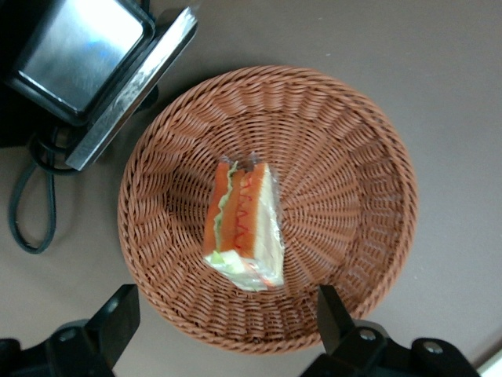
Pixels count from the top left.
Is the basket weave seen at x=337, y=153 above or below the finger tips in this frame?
above
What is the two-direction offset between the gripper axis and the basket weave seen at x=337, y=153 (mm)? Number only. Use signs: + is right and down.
(+103, -66)
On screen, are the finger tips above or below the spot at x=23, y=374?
above
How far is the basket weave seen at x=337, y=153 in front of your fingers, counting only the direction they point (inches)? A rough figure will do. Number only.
7
